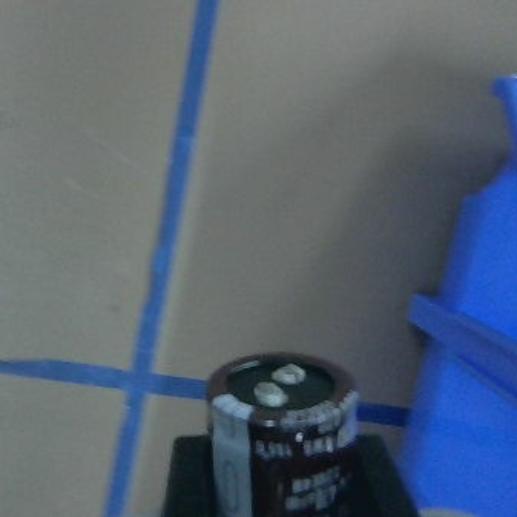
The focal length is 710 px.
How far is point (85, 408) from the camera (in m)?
0.335
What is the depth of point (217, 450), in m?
0.140
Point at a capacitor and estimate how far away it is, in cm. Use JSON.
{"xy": [284, 408], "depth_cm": 13.9}
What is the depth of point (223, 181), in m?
0.331
